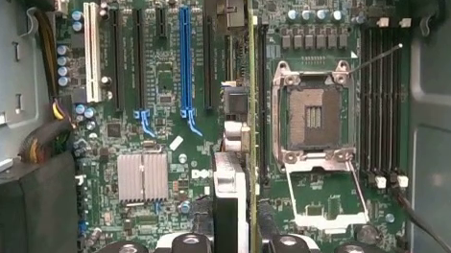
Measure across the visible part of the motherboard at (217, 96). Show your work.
True size ~ 30.8 cm
Edge pixels: (72, 103), (407, 89)
Size in the image = sqrt((407 - 72)**2 + (103 - 89)**2) = 335 px
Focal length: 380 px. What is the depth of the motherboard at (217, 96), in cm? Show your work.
Distance from the camera = focal length * true size / size in the image = 380 * 30.8 / 335 = 34.9 cm
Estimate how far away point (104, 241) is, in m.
0.349
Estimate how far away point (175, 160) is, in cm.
34.6
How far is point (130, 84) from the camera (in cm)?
34.0
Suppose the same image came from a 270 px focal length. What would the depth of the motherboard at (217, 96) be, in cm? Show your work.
Distance from the camera = focal length * true size / size in the image = 270 * 30.8 / 335 = 24.8 cm
